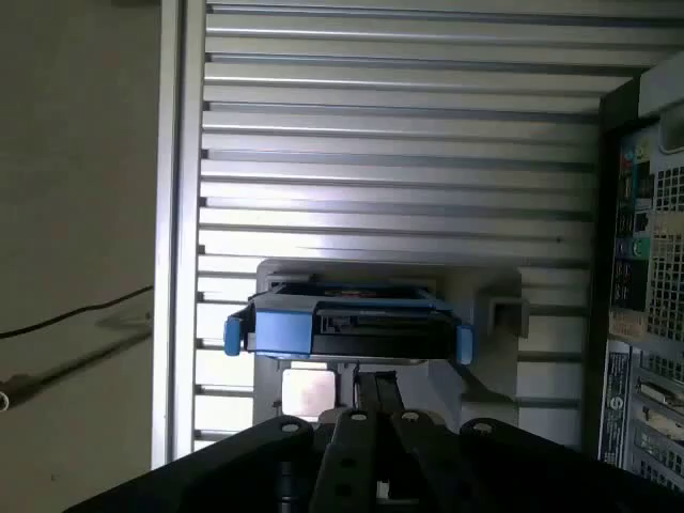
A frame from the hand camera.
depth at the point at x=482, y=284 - 34.0 cm.
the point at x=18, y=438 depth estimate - 115.9 cm.
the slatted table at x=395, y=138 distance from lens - 34.3 cm.
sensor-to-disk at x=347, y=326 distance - 19.5 cm.
